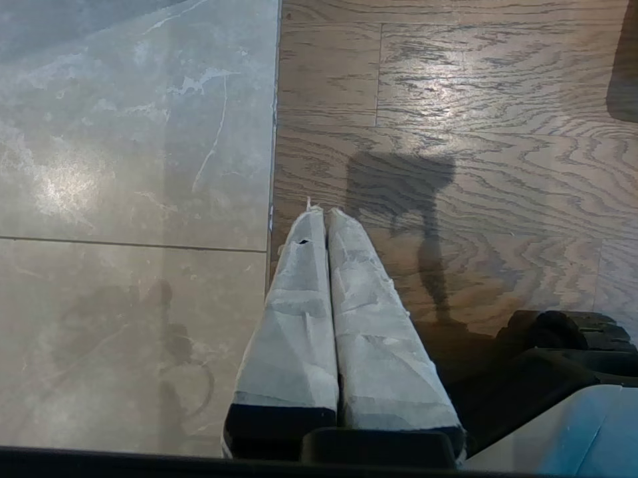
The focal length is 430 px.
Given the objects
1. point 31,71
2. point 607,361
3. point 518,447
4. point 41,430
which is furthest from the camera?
point 41,430

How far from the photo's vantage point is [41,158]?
54.3 cm

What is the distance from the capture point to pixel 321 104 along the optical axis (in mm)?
556

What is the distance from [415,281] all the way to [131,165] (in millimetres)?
409

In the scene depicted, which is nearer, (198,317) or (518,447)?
(518,447)

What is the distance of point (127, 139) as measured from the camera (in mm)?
545

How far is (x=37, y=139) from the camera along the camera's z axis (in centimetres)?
54.0

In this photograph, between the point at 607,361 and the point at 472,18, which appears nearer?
the point at 607,361

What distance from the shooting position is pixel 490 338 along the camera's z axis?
59.8 centimetres

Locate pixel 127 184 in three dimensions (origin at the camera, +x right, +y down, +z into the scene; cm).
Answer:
(-25.4, -7.3, 55.0)

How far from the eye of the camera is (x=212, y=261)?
56.5 cm

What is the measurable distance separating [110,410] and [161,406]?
0.074 m

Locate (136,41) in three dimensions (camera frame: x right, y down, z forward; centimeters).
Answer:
(-23.5, -25.5, 53.5)

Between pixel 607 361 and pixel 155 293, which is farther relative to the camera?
pixel 155 293

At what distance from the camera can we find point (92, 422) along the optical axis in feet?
1.906

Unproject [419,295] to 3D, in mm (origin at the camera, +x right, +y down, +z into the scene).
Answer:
(134, 77, 587)

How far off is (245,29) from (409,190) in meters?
0.295

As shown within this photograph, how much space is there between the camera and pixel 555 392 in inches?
16.26

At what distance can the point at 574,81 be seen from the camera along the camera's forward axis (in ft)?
1.857

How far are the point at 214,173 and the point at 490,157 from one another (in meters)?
0.359

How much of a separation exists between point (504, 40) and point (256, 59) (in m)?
0.313

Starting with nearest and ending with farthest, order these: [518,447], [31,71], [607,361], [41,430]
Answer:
[518,447]
[607,361]
[31,71]
[41,430]

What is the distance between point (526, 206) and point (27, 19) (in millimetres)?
694
